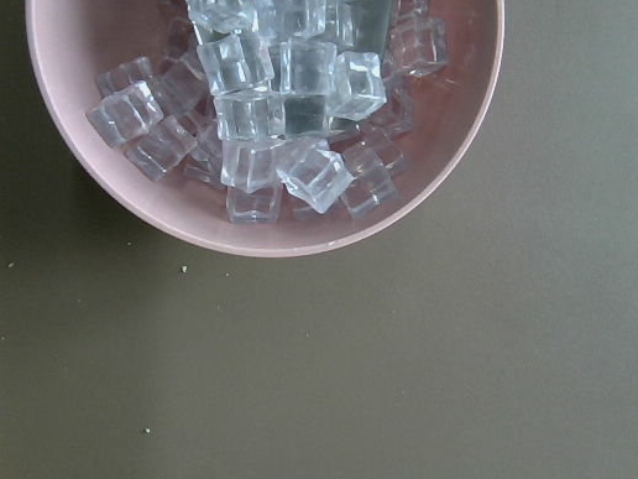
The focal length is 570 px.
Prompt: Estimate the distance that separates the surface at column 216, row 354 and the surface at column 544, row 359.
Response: 0.203 m

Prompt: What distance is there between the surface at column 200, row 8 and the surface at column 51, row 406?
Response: 0.243 m

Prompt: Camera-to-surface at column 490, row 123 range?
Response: 0.348 m

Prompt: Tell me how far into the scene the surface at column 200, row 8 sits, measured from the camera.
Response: 0.237 m

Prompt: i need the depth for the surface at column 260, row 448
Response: 0.350 m

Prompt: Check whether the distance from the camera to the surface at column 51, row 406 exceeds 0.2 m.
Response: yes

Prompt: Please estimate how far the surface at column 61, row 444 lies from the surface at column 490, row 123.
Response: 0.320 m

